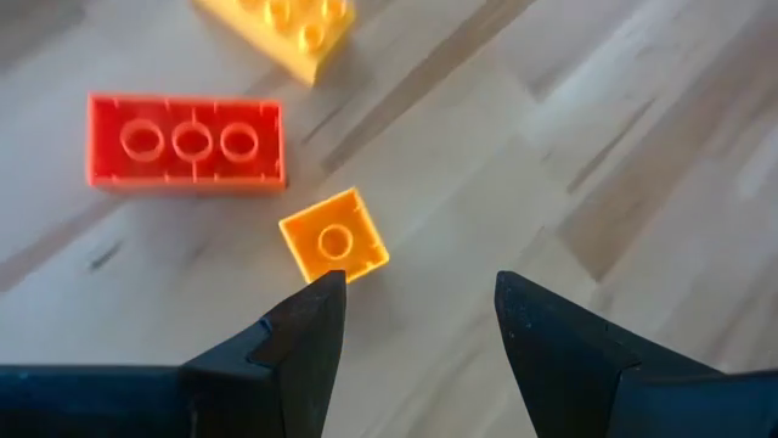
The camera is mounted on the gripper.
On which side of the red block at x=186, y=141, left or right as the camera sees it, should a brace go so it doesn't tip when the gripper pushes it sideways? left
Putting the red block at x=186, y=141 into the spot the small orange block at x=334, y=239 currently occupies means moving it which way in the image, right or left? right
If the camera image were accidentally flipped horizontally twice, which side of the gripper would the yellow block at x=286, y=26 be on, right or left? left
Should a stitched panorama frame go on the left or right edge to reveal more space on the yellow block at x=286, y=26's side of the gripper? left
